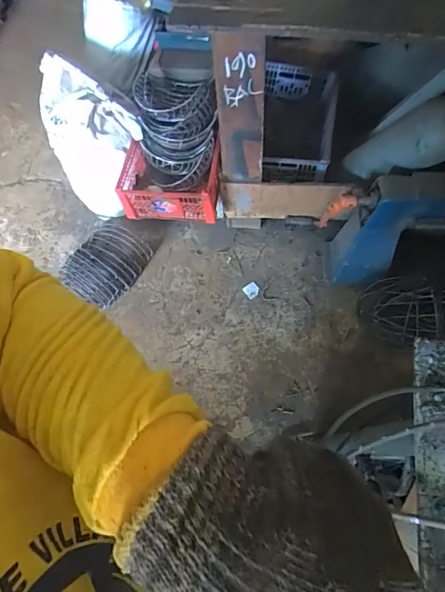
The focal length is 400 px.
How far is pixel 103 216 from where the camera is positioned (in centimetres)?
152.7

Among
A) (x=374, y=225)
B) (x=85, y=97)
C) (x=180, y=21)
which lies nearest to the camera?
(x=180, y=21)

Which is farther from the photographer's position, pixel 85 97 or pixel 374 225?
pixel 85 97

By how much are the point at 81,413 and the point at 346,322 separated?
1.209m

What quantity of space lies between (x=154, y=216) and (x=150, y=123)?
0.960 feet

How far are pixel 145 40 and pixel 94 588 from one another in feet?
5.235

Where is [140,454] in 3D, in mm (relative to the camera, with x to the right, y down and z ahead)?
(-38, 73, 186)

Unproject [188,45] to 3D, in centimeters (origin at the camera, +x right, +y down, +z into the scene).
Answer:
(-11.7, -86.6, 135.5)

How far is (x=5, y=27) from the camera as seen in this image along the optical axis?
1.929 m

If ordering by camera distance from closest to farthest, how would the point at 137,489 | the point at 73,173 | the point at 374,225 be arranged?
the point at 137,489 < the point at 374,225 < the point at 73,173

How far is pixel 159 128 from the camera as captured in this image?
1246 millimetres

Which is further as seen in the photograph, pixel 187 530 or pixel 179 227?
pixel 179 227

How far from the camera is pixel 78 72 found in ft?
4.040

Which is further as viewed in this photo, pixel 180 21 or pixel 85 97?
pixel 85 97

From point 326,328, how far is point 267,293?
0.232 metres

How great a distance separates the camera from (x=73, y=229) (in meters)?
1.543

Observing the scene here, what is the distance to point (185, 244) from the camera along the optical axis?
147.9 centimetres

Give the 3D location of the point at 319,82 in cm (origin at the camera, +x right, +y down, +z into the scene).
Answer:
(35.5, -78.8, 144.1)

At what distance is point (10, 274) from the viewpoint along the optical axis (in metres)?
0.255

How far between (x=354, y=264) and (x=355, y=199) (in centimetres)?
27.3

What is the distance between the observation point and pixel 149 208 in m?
1.303

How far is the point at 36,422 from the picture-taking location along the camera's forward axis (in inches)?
8.99

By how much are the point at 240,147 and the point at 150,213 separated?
0.382 metres
